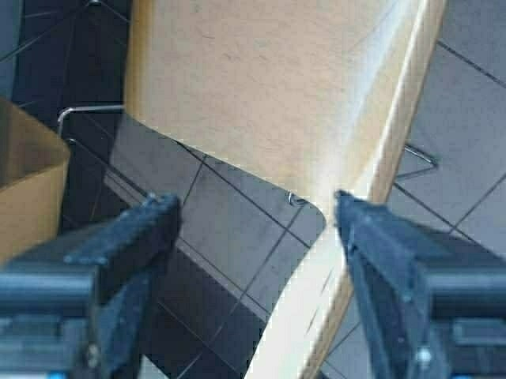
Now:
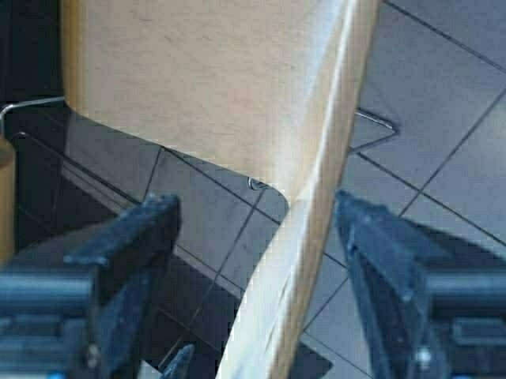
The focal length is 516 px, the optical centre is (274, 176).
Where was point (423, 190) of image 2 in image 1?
[457, 227]
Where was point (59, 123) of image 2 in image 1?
[108, 133]
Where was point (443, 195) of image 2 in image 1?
[477, 232]
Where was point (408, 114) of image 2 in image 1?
[447, 149]
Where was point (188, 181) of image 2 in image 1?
[225, 199]
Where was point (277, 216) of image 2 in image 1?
[309, 241]
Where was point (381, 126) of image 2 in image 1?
[420, 159]
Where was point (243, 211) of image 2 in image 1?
[275, 232]
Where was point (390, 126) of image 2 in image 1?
[429, 160]
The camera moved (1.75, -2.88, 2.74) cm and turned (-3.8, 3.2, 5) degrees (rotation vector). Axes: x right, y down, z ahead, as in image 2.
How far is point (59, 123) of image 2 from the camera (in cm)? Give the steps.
Match in image 1: (108, 133)
Lens distortion: small
Corrected for the turn = (108, 133) rotated by (3.8, -3.2, -5) degrees = (70, 113)
Shift in x = 70 − 59 = 11 px
Pixels from centre = 70 − 274 = -204 px
Depth = (focal length × move right − pixels from centre × move ahead) / shift = (516 × 1.75 − (-204) × 2.74) / 11 = (903 − (-558.96)) / 11 = 1461.96 / 11 = 132.9 cm
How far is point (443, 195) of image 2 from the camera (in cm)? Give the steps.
Match in image 1: (477, 232)
Lens distortion: small
Corrected for the turn = (477, 232) rotated by (3.8, -3.2, -5) degrees = (446, 181)
Shift in y = 181 − 195 = -14 px
Pixels from centre = 181 − 176 = 5 px
Depth = (focal length × move down − pixels from centre × move ahead) / shift = (516 × (-2.88) − 5 × 2.74) / (-14) = (-1486.08 − 13.7) / (-14) = -1499.78 / (-14) = 107.1 cm
